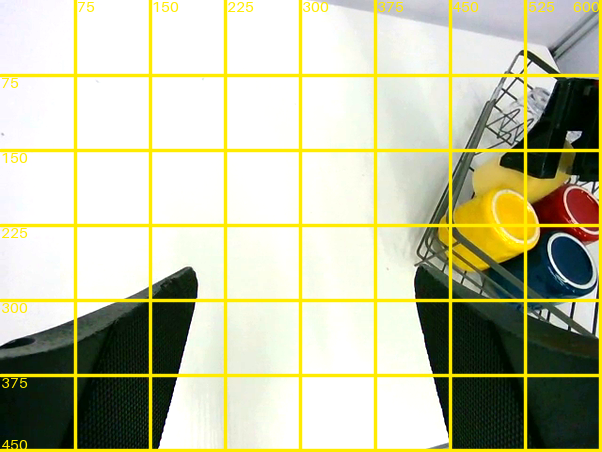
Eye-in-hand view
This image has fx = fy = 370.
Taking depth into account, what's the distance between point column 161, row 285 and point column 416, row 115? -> 57.4 cm
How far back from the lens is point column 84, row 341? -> 7.8 cm
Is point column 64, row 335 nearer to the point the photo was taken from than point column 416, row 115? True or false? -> True
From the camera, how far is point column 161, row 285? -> 12.0 cm
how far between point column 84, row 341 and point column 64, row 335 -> 0.9 cm
